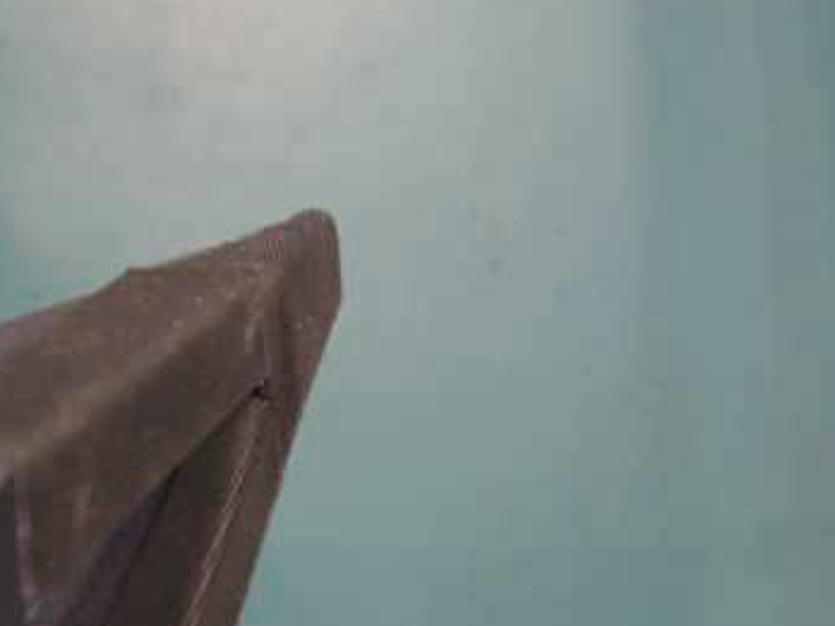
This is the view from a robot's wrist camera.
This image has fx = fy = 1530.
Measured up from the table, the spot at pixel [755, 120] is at 0 mm.
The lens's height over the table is 266 mm.
